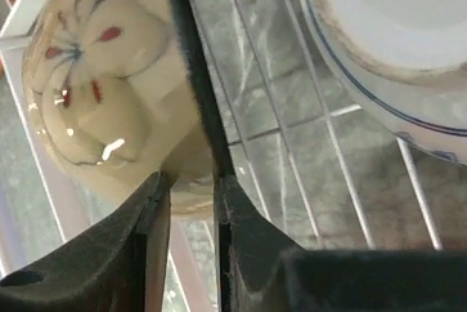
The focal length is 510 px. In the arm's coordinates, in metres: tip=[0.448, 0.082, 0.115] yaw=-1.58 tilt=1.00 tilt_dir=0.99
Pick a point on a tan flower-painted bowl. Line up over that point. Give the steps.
Tan flower-painted bowl: pixel (112, 106)
Going straight down, the gripper lands at: (407, 102)
Offset right in the picture ≈ -0.009 m
Offset up in the picture ≈ 0.026 m
Picture right, in the arm's axes = (cos(yaw), sin(yaw)) = (cos(-1.58), sin(-1.58)) = (-0.009, -1.000)
Picture up, in the arm's axes = (-sin(yaw), cos(yaw)) = (1.000, -0.009)
Move = offset right × picture right + offset up × picture up = -0.009 × (-0.009, -1.000) + 0.026 × (1.000, -0.009) = (0.026, 0.009) m
Target = tip + move = (0.448, 0.082) + (0.026, 0.009) = (0.474, 0.091) m
Distance to move = √(0.026² + 0.009²) = 0.028 m
Lined up already (within 0.02 m)? 0.028 ≥ 0.02, so no
